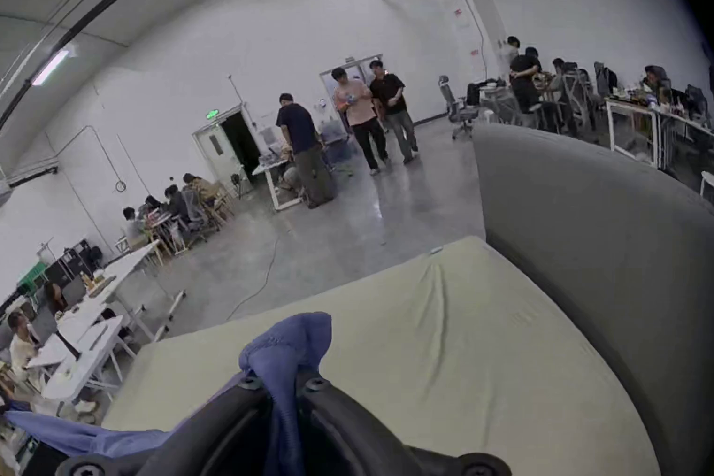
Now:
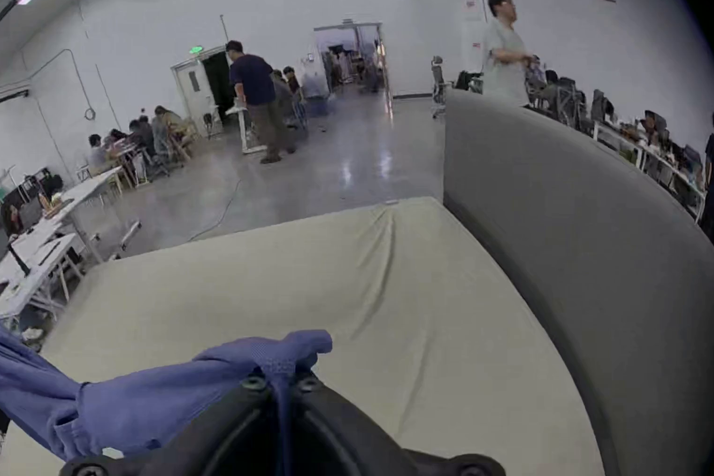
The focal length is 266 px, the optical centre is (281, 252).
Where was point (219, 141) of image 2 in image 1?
[250, 200]
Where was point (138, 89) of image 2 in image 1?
[163, 156]
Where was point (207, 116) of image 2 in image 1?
[234, 177]
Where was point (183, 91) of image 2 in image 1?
[207, 155]
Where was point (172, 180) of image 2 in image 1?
[210, 244]
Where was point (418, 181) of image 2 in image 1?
[453, 212]
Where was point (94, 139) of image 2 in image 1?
[128, 212]
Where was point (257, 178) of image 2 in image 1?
[295, 235]
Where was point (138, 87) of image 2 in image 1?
[163, 154]
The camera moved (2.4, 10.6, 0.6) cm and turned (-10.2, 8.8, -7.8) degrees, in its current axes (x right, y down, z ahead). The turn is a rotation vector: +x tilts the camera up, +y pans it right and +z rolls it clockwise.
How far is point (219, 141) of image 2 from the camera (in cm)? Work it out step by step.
Match in image 1: (250, 200)
Lens distortion: too large to triangulate
Estimated depth ~ 545.3 cm
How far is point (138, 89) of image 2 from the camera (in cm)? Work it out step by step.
Match in image 1: (163, 156)
Lens distortion: too large to triangulate
Estimated depth ~ 533.2 cm
